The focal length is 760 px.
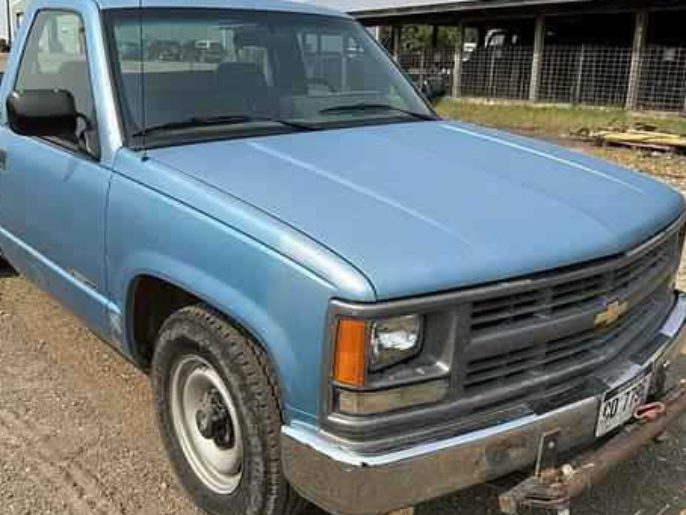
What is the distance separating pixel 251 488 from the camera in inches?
98.7

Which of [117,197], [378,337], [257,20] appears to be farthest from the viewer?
[257,20]

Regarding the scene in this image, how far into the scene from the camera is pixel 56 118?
3033 mm

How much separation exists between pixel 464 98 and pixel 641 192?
19252mm

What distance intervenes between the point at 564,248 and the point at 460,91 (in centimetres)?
2028

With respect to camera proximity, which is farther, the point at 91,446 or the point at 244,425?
the point at 91,446

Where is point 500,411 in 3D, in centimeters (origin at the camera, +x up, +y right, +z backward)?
(-47, 48, -231)

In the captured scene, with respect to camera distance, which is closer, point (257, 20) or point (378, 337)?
point (378, 337)

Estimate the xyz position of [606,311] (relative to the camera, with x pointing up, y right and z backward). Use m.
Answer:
(-0.18, 0.86, -2.51)

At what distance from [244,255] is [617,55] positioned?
18.6 meters

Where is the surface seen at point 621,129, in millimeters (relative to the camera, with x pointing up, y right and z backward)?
(2270, 4915, -13489)

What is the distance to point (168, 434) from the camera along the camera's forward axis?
2952 mm

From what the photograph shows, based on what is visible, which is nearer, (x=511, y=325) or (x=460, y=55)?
(x=511, y=325)

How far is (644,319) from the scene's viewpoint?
2.94 m

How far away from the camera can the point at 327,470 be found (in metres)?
2.14

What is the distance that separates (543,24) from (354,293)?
773 inches

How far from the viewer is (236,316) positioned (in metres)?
2.34

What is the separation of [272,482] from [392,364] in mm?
618

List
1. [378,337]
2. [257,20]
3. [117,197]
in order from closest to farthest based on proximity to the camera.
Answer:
[378,337] < [117,197] < [257,20]

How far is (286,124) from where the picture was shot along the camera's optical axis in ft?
10.9

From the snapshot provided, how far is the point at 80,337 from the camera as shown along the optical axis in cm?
439

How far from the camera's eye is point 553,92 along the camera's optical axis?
2028 centimetres

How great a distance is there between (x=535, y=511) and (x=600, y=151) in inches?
384
